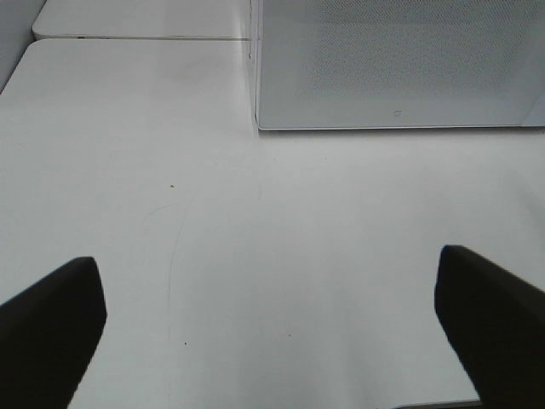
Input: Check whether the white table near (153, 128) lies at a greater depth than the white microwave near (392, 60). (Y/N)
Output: Y.
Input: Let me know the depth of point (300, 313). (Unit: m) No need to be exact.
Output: I'd estimate 0.39 m.
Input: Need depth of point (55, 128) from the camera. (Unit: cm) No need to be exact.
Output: Approximately 55 cm.
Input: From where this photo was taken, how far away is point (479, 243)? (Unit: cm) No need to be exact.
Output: Roughly 44 cm from the viewpoint.
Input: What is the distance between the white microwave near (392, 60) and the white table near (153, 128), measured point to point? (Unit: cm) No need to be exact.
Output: Just about 31 cm.
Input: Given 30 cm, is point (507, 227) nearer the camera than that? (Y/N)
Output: N.
